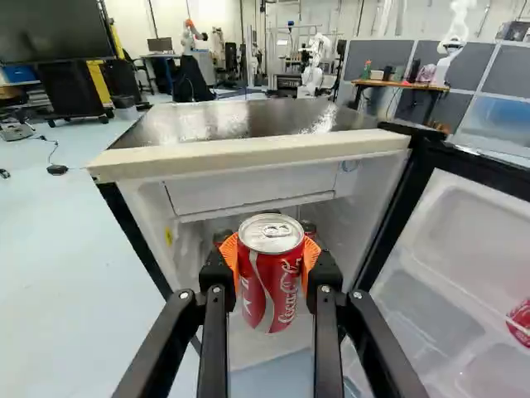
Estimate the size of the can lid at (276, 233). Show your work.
Actual size ≈ 5.1 cm
Opposite edges: (238, 233), (303, 233)
Apparent size = 303 − 238 = 65 px
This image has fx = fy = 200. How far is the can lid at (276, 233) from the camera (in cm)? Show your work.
Distance from the camera = focal length × actual size ÷ apparent size = 200 × 5.1 ÷ 65 = 15.7 cm
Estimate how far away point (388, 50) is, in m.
2.52
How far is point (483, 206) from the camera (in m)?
0.26
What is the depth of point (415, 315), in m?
0.35
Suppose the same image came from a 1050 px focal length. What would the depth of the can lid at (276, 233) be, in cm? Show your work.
Distance from the camera = focal length × actual size ÷ apparent size = 1050 × 5.1 ÷ 65 = 82.4 cm
